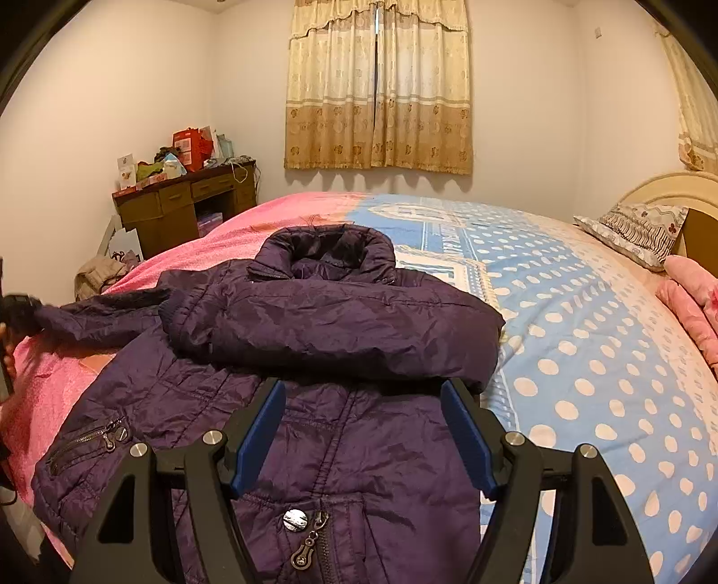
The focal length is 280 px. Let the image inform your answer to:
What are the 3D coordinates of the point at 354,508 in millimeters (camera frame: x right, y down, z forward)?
(-5, 125, 145)

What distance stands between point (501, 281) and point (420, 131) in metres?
1.766

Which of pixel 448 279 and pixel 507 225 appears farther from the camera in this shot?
pixel 507 225

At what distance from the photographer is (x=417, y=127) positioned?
1671mm

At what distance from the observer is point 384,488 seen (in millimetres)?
157

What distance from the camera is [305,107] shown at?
1.710 meters

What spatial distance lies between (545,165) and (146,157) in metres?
3.050

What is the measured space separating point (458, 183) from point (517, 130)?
0.677m

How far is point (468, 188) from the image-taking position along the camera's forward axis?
6.102 ft

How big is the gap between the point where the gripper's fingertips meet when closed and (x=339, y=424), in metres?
0.096

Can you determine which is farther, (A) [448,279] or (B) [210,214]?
(B) [210,214]

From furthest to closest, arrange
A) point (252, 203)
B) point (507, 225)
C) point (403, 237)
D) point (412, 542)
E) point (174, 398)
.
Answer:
point (252, 203) → point (507, 225) → point (403, 237) → point (174, 398) → point (412, 542)

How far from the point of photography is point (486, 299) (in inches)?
16.13

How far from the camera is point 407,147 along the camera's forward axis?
1768 mm

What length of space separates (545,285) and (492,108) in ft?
6.171

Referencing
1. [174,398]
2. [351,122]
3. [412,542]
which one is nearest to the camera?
[412,542]

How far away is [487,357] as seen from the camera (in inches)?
9.24

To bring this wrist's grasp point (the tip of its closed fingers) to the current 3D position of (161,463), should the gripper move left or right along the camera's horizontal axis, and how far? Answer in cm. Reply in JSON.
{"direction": "left", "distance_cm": 6.3}

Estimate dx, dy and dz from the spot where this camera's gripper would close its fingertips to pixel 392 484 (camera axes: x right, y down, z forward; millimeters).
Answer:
(19, 79, 32)

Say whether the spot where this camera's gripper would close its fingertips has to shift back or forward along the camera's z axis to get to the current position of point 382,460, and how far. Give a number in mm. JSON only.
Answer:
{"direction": "forward", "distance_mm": 48}

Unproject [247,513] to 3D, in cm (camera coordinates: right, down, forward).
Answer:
(-7.5, 13.2, 13.5)

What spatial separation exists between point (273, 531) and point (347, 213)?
0.874 meters

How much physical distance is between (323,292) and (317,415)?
0.412 ft

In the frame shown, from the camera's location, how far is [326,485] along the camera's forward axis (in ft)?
0.531

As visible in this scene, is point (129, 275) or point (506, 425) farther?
point (129, 275)

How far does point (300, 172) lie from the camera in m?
2.050

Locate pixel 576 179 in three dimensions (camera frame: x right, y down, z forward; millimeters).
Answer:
(1716, -1065, 1529)
